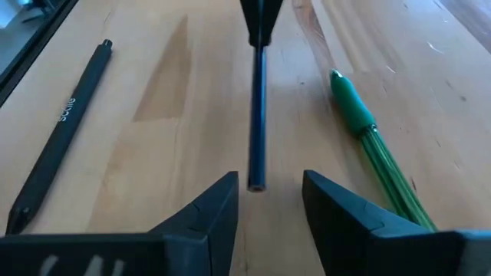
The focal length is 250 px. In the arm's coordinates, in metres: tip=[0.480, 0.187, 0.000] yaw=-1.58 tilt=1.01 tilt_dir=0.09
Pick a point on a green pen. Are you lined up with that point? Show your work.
Green pen: at (357, 114)
Where the gripper would land if it went straight down: (275, 187)
Error right in the picture: about 0.043 m
Error up in the picture: about 0.031 m
Picture right, in the arm's axes = (cos(yaw), sin(yaw)) = (cos(-1.58), sin(-1.58)) = (-0.009, -1.000)
Picture up, in the arm's axes = (-sin(yaw), cos(yaw)) = (1.000, -0.009)
Move = error right * picture right + error up * picture up = 0.043 * (-0.009, -1.000) + 0.031 * (1.000, -0.009) = (0.031, -0.043) m
Target = tip + move = (0.480, 0.187) + (0.031, -0.043) = (0.511, 0.144) m
Distance to move = sqrt(0.031^2 + (-0.043)^2) = 0.053 m
Lined up (within 0.02 m)? 0.053 >= 0.02, so no
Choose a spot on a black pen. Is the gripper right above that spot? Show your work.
Black pen: at (33, 192)
Where the gripper would land if it went straight down: (275, 187)
Error right in the picture: about -0.118 m
Error up in the picture: about 0.000 m
Picture right, in the arm's axes = (cos(yaw), sin(yaw)) = (cos(-1.58), sin(-1.58)) = (-0.009, -1.000)
Picture up, in the arm's axes = (-sin(yaw), cos(yaw)) = (1.000, -0.009)
Move = error right * picture right + error up * picture up = -0.118 * (-0.009, -1.000) + 0.000 * (1.000, -0.009) = (0.001, 0.118) m
Target = tip + move = (0.480, 0.187) + (0.001, 0.118) = (0.481, 0.305) m
Distance to move = sqrt(0.001^2 + 0.118^2) = 0.118 m
Lined up (within 0.02 m)? 0.118 >= 0.02, so no
